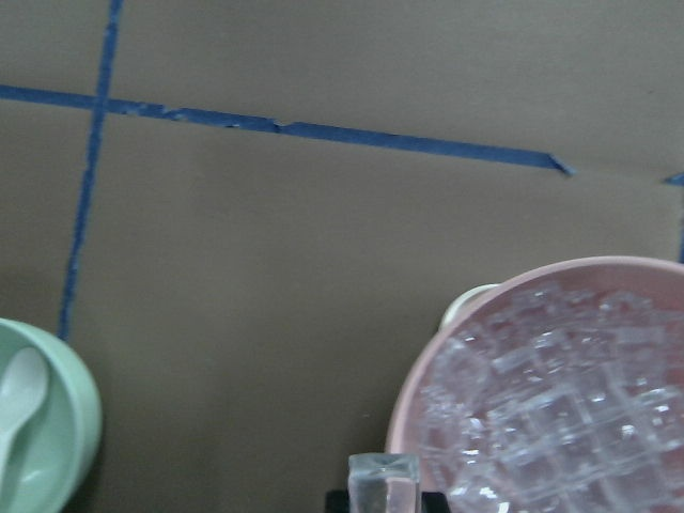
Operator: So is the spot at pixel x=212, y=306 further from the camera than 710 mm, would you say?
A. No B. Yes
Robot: A
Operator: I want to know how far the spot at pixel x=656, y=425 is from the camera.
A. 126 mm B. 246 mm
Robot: B
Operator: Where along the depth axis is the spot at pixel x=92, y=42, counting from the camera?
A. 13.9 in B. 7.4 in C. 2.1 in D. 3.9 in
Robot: A
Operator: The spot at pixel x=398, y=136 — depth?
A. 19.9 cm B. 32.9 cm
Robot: B
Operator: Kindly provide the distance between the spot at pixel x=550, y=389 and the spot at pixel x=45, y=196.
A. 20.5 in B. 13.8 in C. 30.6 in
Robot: B
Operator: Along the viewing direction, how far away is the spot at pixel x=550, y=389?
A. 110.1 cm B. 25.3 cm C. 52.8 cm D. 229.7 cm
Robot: B
